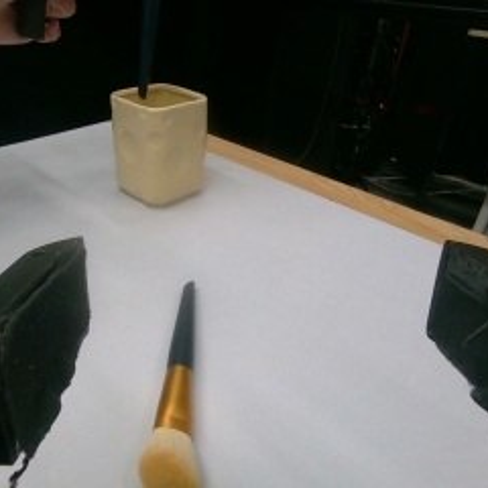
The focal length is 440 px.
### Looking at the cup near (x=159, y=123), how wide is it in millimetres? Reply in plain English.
I'd estimate 94mm.

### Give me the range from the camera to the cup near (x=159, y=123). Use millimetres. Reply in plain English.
About 425mm.

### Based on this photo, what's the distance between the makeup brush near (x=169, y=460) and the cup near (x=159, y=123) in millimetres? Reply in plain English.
305mm

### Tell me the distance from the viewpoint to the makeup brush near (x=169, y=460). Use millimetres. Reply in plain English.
It's roughly 219mm from the lens.

